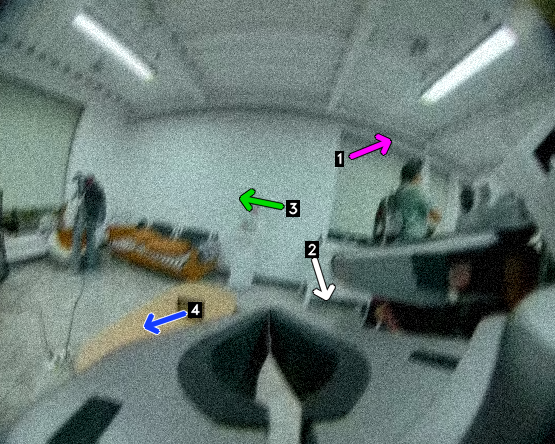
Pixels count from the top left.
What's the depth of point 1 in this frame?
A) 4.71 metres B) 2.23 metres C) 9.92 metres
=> B
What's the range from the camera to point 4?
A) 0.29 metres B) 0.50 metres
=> B
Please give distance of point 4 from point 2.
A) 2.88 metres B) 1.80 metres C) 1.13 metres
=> B
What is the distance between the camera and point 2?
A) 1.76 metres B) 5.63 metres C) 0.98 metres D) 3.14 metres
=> A
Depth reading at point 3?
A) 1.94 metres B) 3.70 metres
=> A
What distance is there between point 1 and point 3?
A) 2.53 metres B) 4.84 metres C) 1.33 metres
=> A
